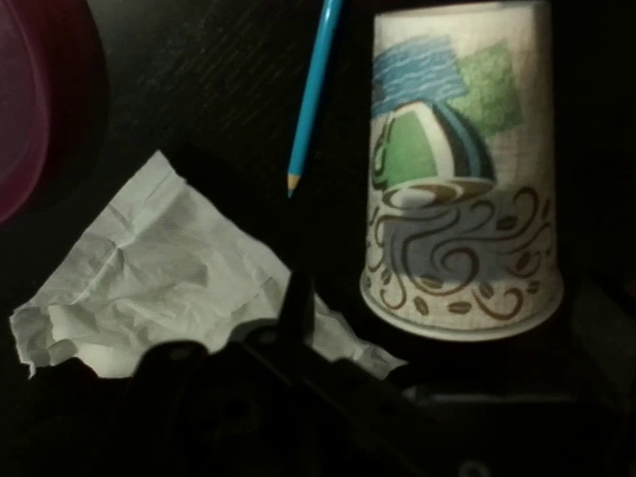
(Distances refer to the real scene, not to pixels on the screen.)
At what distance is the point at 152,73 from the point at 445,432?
20.2 cm

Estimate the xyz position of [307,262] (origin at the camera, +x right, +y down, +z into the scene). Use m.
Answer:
(-0.006, 0.013, 0.274)

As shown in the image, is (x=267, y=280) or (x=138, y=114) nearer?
(x=138, y=114)

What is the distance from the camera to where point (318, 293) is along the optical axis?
0.29m

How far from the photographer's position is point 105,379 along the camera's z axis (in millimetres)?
348

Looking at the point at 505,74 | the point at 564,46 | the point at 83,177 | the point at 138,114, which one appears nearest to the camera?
the point at 505,74

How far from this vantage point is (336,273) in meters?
0.28

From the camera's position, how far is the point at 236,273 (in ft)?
0.91

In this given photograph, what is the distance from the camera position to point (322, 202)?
251 millimetres

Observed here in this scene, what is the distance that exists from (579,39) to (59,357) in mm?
341

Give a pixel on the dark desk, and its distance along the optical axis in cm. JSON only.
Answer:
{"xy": [209, 79], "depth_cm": 22.0}

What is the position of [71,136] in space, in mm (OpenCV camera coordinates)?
(-112, -47, 231)

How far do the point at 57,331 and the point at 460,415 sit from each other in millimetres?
284

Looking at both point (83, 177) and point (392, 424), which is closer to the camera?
point (392, 424)

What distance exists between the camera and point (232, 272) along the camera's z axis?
277 mm

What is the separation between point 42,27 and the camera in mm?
200

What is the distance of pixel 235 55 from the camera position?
0.699 feet

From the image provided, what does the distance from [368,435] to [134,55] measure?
7.81 inches
